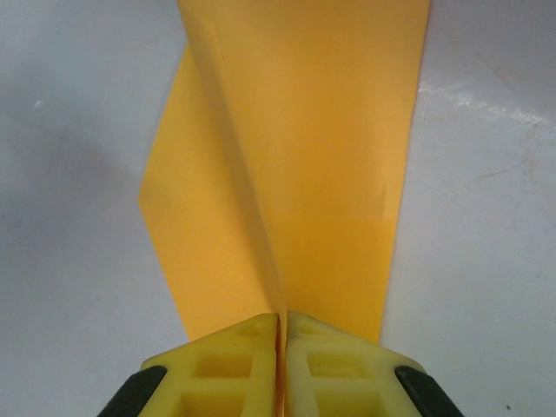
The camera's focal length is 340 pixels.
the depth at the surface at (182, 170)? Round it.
5 inches, roughly.
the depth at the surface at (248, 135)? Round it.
5 inches, roughly.
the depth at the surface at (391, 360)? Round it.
3 inches, roughly.
